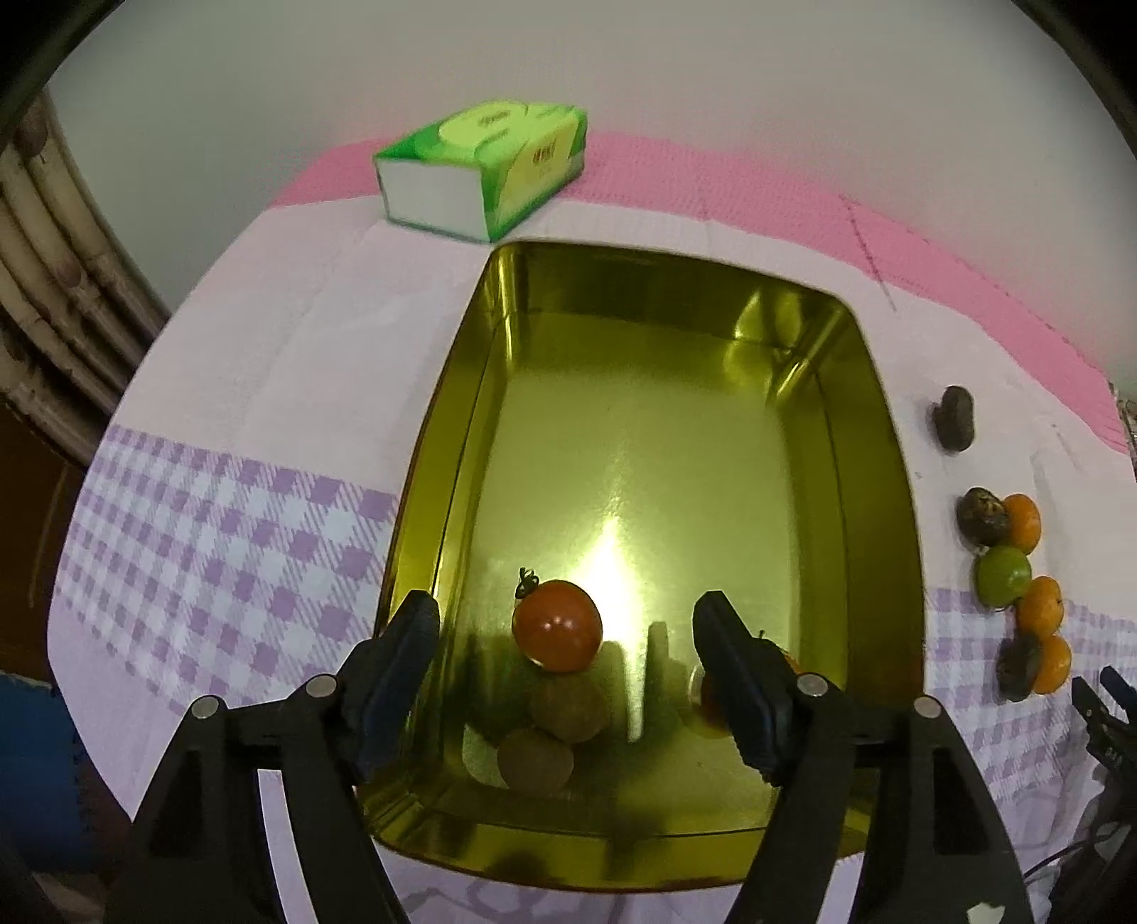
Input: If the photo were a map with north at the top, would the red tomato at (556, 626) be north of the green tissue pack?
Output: no
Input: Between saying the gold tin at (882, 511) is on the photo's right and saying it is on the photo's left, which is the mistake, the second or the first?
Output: the second
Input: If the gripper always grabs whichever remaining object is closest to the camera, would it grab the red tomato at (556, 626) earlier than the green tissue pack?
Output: yes
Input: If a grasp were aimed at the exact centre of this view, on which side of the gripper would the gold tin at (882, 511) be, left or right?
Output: right
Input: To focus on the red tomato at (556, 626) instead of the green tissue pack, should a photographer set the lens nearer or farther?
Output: nearer
